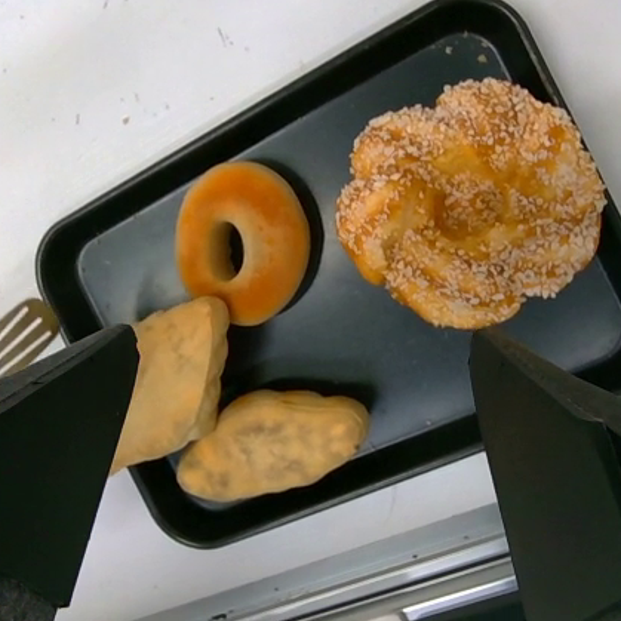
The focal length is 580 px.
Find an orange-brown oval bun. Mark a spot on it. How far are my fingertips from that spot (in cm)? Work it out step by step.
Where the fingertips would meet: pixel (300, 340), depth ~ 14.9 cm
Orange-brown oval bun: pixel (242, 194), depth ~ 33.3 cm
Forward = object depth - fingertip depth = 33.3 - 14.9 = 18.4 cm
Right of the fingertips ~ -4.0 cm
Down from the fingertips ~ -5.9 cm
Straight-line distance = sqrt(forward**2 + right**2 + down**2) = sqrt(18.4**2 + (-4.0)**2 + (-5.9)**2) = 19.7 cm
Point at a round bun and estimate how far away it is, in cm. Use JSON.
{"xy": [469, 209], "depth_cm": 29.8}
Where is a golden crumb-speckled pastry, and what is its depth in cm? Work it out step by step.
Location: (274, 440)
Edge pixels: (262, 390), (281, 490)
Span in the image = sqrt((281 - 262)**2 + (490 - 390)**2) = 102 px
Physical span ~ 6.2 cm
Distance from the camera = focal length * physical span / span in the image = 580 * 6.2 / 102 = 35.3 cm
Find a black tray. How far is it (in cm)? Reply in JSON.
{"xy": [344, 340], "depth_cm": 36.6}
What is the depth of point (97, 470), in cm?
12.7
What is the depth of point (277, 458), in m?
0.346
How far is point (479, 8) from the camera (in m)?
0.310
